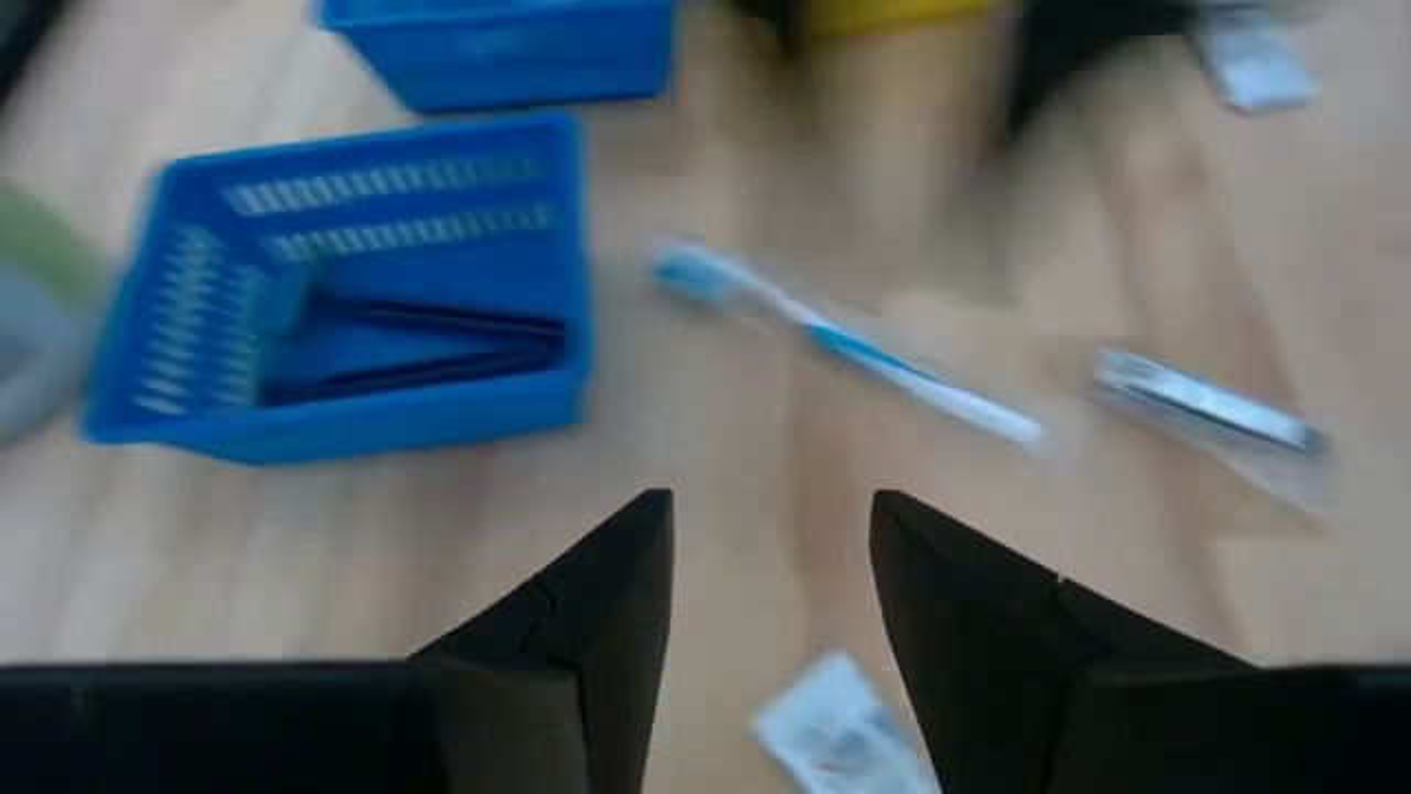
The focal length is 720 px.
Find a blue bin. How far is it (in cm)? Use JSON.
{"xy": [433, 210], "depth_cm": 28.4}
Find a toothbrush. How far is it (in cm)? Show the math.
Pixel: (693, 272)
Edge pixels: (658, 256), (1039, 424)
Apparent size = sqrt((1039 - 658)**2 + (424 - 256)**2) = 416 px
Actual size ~ 16.0 cm
Distance from the camera = focal length * actual size / apparent size = 720 * 16.0 / 416 = 27.7 cm
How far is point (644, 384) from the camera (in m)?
0.27
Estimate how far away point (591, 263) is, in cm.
30.0
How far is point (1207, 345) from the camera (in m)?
0.27
